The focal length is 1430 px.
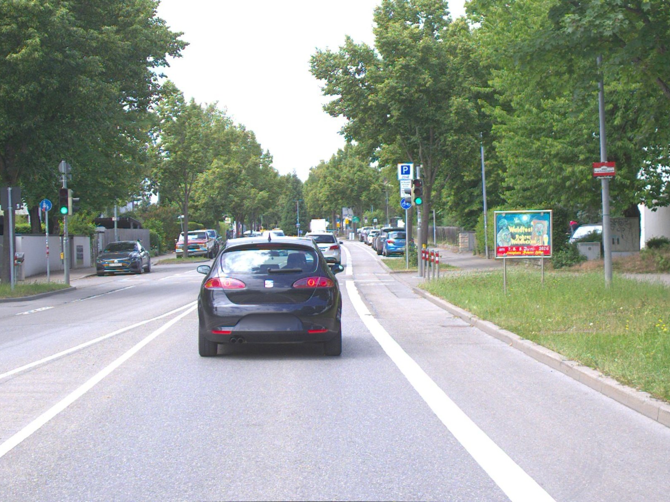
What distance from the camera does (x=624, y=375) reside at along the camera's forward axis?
45.3 ft

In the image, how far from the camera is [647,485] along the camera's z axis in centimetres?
869

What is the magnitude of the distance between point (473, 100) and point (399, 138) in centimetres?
532

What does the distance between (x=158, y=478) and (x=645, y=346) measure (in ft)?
27.8

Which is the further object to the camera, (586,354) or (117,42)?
(117,42)

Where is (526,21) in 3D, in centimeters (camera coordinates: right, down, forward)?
(598, -715, 4494)

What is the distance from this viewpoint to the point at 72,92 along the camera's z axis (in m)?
37.8

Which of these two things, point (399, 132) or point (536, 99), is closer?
point (536, 99)

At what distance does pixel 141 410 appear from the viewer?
38.8 ft

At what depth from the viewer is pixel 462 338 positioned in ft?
65.9

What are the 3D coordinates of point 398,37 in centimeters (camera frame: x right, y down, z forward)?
(229, -768, 5183)

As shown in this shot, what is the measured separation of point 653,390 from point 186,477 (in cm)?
538

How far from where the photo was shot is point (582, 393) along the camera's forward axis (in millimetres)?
13539

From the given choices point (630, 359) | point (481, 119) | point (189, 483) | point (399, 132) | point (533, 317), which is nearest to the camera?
point (189, 483)

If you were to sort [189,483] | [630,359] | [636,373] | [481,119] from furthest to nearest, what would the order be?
[481,119] → [630,359] → [636,373] → [189,483]

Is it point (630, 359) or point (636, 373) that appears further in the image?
point (630, 359)

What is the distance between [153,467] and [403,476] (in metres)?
1.59

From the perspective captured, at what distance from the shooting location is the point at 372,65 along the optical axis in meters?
54.7

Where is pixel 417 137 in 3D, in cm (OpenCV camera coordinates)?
(315, -428, 5473)

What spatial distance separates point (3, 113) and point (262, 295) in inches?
852

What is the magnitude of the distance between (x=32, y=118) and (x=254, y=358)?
73.3ft

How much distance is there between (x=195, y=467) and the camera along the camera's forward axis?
360 inches

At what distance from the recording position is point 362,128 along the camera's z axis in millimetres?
54925
